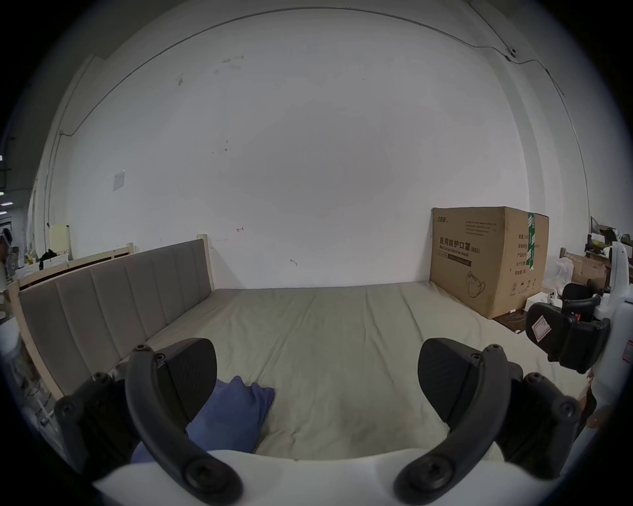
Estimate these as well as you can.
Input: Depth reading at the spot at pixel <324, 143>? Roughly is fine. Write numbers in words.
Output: one hundred one centimetres
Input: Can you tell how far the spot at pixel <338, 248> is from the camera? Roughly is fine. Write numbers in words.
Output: one hundred thirteen centimetres
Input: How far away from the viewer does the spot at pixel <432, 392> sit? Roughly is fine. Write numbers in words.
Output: six centimetres
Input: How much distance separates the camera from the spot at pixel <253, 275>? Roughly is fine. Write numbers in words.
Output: one hundred seventeen centimetres
